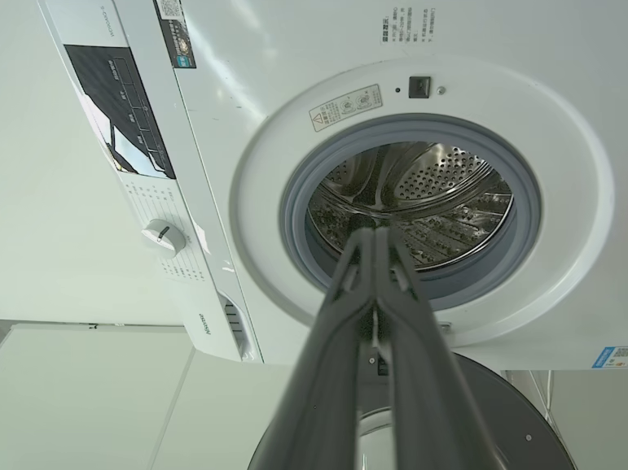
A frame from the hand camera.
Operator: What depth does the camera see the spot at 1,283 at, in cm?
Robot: about 167.7 centimeters
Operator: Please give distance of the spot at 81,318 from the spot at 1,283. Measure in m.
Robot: about 0.307 meters
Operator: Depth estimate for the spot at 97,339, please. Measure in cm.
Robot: about 169.4 centimeters
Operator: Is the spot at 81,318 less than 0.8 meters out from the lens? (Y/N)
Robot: N
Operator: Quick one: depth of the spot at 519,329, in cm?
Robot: about 59.9 centimeters
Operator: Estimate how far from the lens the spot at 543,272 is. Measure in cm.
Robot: about 53.6 centimeters
